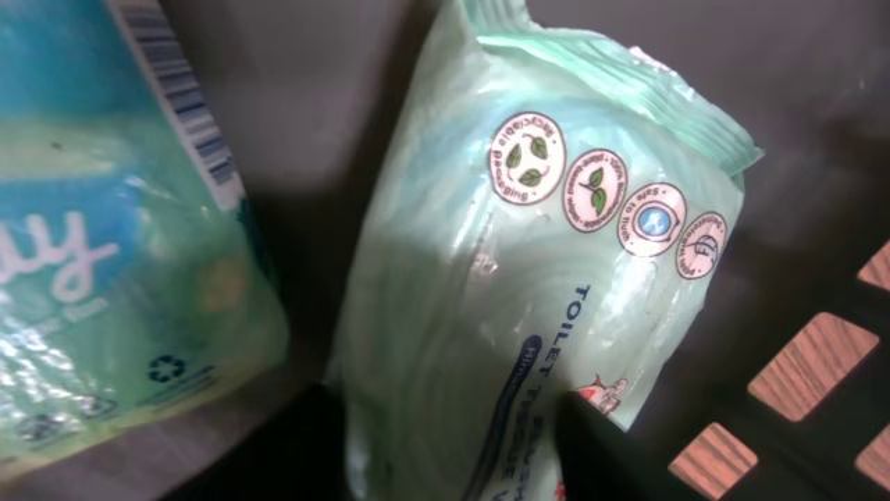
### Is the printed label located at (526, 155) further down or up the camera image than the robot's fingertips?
up

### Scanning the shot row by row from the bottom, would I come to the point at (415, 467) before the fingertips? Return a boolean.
true

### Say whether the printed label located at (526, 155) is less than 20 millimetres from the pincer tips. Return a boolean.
false

